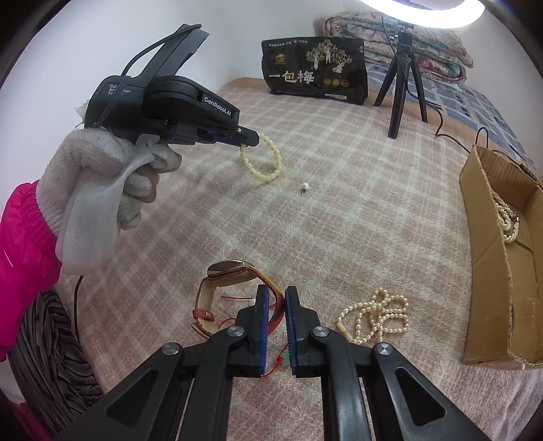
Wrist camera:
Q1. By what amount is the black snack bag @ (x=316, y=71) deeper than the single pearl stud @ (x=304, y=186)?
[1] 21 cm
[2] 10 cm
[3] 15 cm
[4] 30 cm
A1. [2] 10 cm

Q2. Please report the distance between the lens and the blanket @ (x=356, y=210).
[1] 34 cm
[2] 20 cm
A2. [2] 20 cm

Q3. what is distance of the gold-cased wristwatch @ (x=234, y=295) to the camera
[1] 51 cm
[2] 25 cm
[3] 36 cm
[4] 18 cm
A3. [4] 18 cm

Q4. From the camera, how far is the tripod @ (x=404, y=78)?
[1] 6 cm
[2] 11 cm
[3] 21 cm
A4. [3] 21 cm

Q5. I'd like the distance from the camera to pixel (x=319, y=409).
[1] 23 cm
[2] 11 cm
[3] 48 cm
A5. [2] 11 cm

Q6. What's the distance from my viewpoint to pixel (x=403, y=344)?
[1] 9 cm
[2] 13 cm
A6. [2] 13 cm

